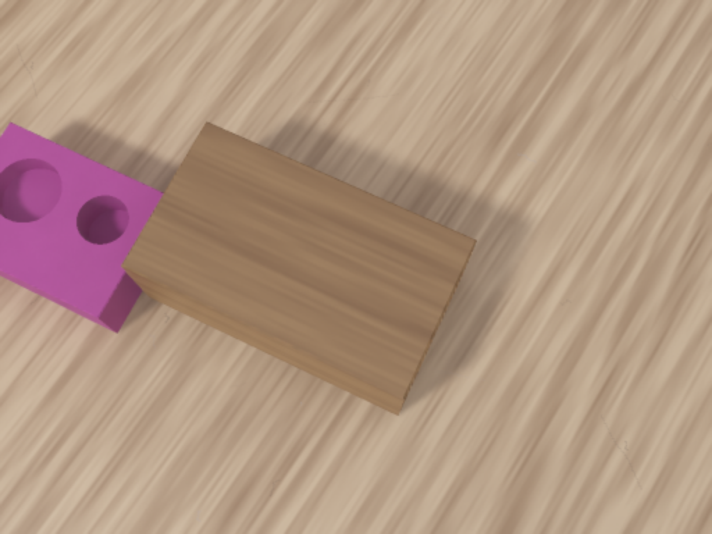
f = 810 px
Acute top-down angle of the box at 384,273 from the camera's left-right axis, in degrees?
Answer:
26 degrees
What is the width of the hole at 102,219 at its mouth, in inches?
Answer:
1in
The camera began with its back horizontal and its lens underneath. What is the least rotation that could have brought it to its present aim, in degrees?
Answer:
18 degrees
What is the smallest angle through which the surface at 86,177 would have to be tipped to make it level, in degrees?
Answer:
0 degrees
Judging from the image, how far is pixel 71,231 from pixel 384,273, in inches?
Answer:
5in
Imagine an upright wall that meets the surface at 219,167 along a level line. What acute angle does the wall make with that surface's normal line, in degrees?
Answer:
0 degrees
